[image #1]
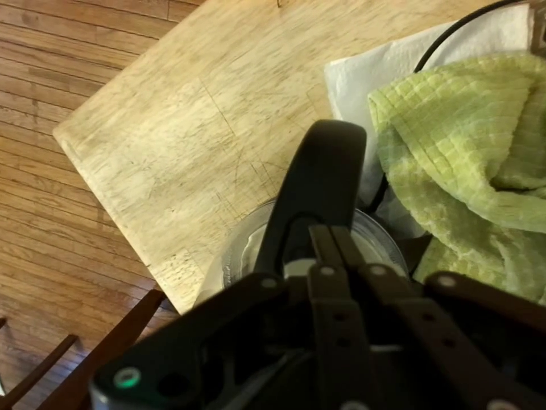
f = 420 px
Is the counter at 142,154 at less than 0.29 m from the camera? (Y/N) N
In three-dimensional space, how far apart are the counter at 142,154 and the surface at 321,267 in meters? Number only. 0.314
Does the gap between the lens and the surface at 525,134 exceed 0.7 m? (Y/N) N
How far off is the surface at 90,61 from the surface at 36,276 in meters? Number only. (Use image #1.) 0.961
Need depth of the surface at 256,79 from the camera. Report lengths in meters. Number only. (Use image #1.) 0.355
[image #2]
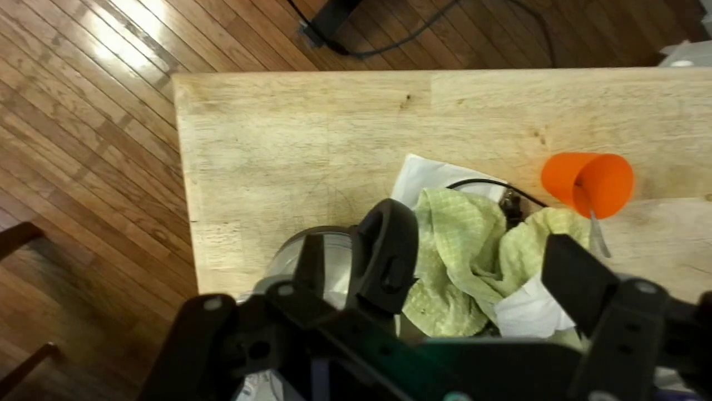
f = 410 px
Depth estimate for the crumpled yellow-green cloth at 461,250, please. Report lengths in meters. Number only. 0.475
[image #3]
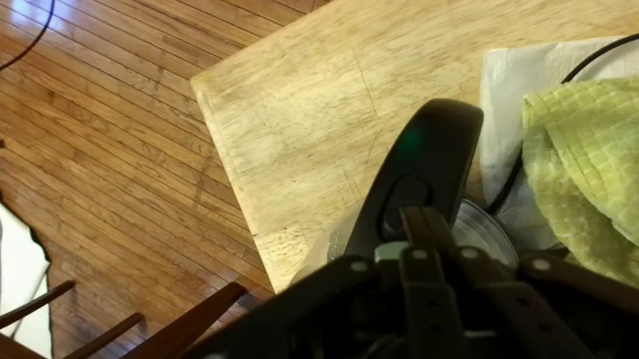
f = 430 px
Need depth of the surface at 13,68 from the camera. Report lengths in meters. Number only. 1.879
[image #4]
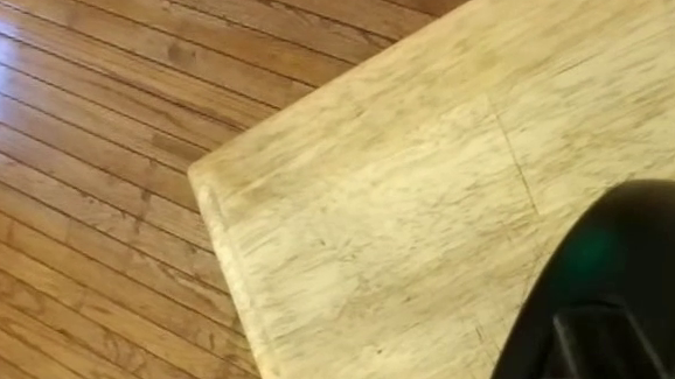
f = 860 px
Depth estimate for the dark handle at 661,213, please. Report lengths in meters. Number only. 0.210
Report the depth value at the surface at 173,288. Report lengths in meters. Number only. 1.653
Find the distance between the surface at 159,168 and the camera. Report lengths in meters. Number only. 1.688
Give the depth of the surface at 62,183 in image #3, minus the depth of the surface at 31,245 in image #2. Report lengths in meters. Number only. 0.564
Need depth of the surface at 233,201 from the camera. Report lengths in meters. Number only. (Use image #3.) 1.557
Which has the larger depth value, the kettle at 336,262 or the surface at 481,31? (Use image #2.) surface at 481,31
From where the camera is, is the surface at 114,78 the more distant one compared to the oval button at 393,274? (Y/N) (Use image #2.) Y
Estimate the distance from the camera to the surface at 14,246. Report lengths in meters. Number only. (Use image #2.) 1.213
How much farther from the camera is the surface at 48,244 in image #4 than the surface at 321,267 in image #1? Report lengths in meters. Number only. 1.692
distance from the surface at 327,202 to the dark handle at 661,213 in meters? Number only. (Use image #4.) 0.239
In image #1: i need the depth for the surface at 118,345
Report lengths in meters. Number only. 1.261
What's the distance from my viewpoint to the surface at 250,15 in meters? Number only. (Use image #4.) 1.599
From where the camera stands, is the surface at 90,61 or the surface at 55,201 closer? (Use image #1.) surface at 90,61
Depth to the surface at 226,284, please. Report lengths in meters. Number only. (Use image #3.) 1.638
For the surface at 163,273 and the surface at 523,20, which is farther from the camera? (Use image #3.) surface at 163,273
